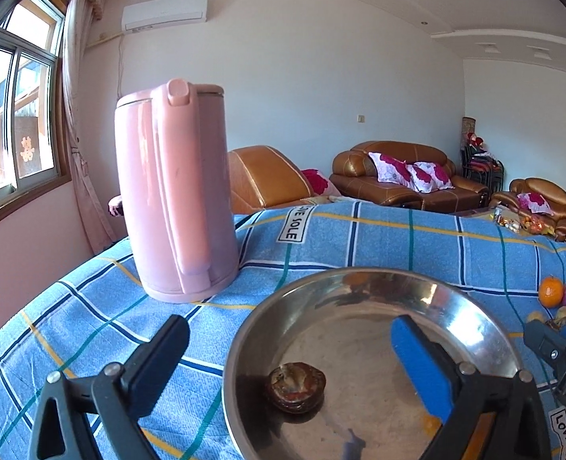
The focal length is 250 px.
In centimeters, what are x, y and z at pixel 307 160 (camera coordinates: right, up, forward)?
(25.8, 73.2, 249.3)

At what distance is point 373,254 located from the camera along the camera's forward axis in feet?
0.94

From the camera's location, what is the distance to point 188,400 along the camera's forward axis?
0.14 m

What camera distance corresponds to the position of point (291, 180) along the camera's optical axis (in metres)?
1.18

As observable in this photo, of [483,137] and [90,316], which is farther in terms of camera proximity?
[483,137]

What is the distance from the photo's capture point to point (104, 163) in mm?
1751

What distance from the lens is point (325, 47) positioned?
2.09 m

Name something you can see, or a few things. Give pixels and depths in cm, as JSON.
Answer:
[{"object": "steel bowl", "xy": [475, 314], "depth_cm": 16.4}, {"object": "dark brown fruit", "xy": [295, 388], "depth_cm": 13.4}, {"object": "pink kettle", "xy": [175, 190], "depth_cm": 15.3}, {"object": "checked cloth", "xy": [97, 314], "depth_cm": 20.5}]

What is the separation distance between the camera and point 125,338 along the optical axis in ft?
0.61

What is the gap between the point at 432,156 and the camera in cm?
272.1

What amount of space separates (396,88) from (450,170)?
1.38 m

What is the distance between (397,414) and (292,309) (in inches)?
5.00

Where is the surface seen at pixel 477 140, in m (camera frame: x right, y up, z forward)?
(3.104, 1.518, 2.799)

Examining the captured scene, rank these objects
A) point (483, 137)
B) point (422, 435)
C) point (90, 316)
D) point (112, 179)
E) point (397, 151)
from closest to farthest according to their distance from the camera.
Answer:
point (422, 435) < point (90, 316) < point (112, 179) < point (397, 151) < point (483, 137)

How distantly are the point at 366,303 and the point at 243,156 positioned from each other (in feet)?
3.92

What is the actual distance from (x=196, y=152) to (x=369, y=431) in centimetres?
22.3

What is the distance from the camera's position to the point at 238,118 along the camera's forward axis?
2111 mm

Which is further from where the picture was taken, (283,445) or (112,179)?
(112,179)
